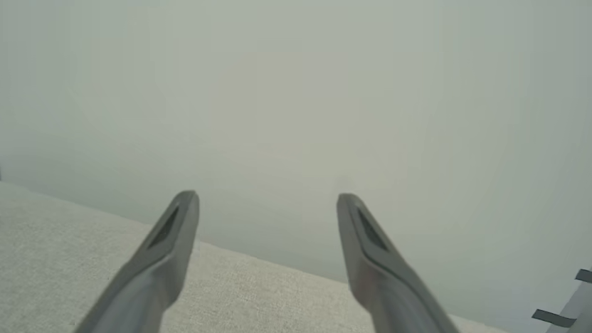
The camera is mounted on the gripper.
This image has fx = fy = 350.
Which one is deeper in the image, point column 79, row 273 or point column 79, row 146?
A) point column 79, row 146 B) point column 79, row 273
A) point column 79, row 146
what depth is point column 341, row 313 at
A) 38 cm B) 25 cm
A) 38 cm
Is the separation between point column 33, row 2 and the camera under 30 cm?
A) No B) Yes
A) No
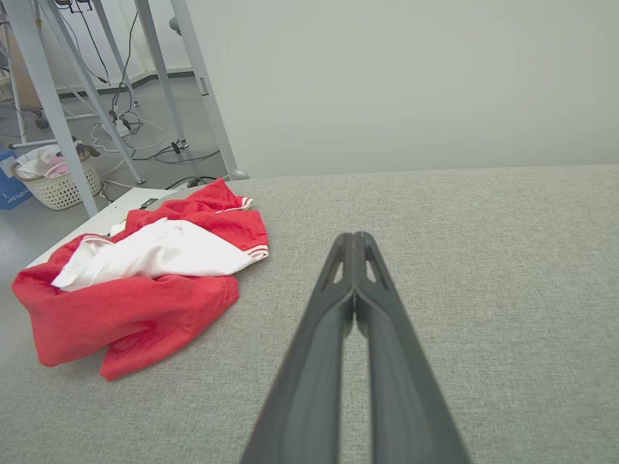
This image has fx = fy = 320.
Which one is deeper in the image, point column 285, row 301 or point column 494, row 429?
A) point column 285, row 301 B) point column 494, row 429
A) point column 285, row 301
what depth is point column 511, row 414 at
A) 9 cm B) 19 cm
B) 19 cm
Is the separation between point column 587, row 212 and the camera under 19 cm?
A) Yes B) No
B) No
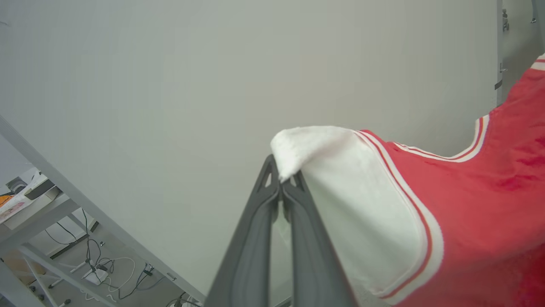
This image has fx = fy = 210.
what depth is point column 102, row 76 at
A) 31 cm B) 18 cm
A) 31 cm
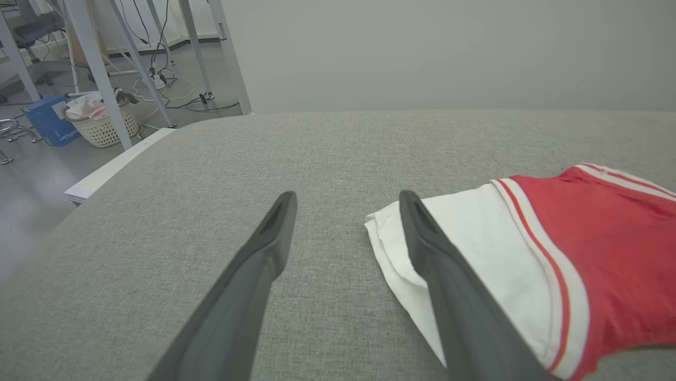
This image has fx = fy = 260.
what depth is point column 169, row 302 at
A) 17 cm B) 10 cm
A) 17 cm
